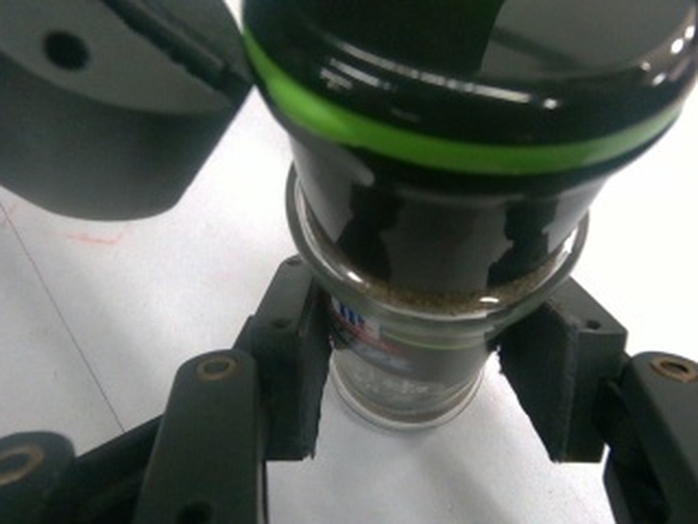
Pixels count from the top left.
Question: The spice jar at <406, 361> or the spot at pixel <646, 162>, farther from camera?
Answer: The spot at pixel <646, 162>.

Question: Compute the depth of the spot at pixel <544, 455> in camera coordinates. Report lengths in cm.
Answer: 11.9 cm.

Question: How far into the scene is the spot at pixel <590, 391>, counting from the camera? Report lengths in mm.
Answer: 67 mm.

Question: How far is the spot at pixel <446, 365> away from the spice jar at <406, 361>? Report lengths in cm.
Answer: 0.6 cm.

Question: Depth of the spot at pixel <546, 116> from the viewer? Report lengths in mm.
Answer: 29 mm.

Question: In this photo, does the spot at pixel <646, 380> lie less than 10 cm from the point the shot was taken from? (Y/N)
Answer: Y.

